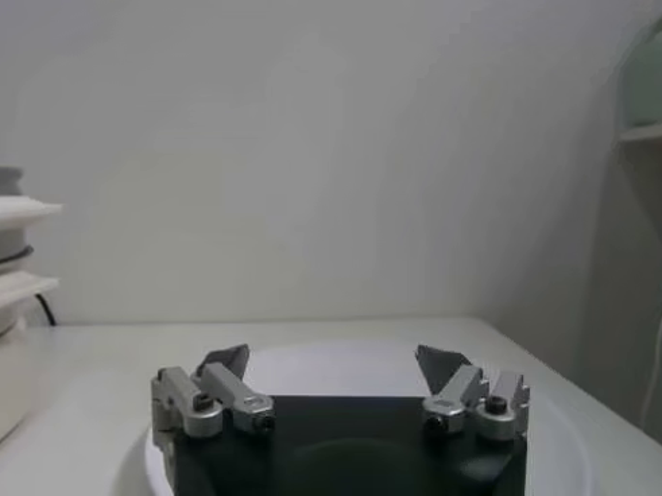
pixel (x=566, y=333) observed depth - 735 mm
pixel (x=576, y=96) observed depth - 675 mm
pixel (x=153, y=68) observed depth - 601 mm
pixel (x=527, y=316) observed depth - 723 mm
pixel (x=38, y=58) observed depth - 585 mm
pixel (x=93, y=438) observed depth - 360 mm
